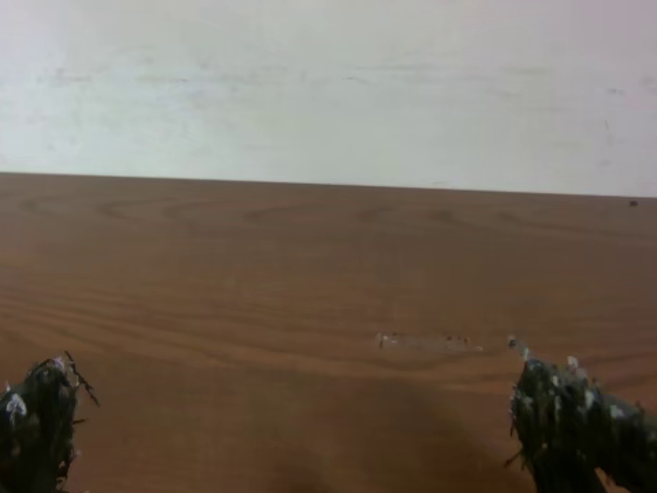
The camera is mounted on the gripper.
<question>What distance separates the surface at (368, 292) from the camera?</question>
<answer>About 16.2 in</answer>
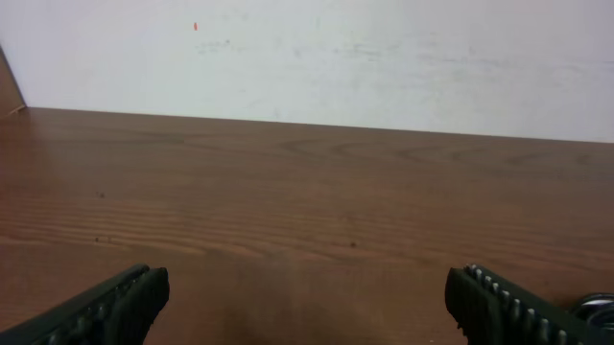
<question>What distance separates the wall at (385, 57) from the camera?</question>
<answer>About 21.9 in</answer>
